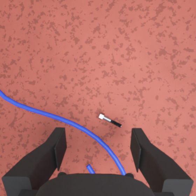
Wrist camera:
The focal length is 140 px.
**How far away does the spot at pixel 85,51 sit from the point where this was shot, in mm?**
Somewhere near 176 mm.

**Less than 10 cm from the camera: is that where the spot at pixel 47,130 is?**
No

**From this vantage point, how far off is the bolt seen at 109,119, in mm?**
165 mm.

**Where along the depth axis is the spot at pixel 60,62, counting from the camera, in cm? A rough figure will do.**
Close to 18 cm.

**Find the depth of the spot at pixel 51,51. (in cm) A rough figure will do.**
I'd say 18 cm.

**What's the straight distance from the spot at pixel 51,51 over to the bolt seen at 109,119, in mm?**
It comes to 115 mm.

